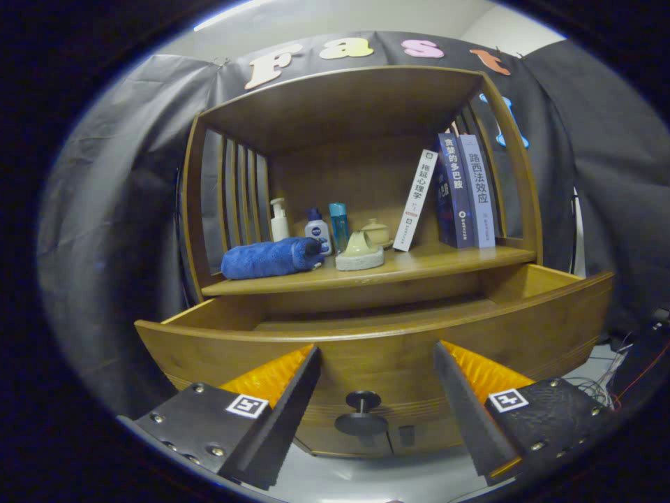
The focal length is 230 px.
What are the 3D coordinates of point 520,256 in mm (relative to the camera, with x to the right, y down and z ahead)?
(253, 4, 241)

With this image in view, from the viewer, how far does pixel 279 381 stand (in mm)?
96

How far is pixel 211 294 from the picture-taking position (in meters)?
0.329

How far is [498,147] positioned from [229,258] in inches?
35.01

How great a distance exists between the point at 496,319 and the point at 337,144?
2.162ft

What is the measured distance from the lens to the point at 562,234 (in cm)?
55.2

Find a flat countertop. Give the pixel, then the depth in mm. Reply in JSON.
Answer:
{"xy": [428, 264], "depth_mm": 292}

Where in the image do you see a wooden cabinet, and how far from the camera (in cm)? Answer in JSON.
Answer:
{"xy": [358, 105], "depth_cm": 39.5}

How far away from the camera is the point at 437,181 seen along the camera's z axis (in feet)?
1.498

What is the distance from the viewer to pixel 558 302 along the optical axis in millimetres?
115

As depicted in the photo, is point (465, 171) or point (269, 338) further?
point (465, 171)

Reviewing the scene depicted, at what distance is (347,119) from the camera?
462 millimetres

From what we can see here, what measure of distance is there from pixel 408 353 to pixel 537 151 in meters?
0.951

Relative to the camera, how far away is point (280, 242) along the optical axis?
39.4 cm

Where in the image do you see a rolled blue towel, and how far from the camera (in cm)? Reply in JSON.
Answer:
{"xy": [267, 257], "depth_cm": 36.5}

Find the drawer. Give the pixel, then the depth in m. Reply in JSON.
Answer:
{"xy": [379, 349], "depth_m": 0.139}

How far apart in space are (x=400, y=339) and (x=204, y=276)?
0.342m

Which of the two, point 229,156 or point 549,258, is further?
point 549,258

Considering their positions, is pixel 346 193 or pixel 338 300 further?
pixel 346 193

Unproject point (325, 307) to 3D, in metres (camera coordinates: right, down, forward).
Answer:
(-0.023, 0.137, 0.477)

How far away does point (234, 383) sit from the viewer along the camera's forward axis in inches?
3.44

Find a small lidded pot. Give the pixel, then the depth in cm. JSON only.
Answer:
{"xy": [377, 231], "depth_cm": 51.1}

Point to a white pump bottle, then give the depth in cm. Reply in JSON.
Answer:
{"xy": [279, 220], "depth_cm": 58.0}
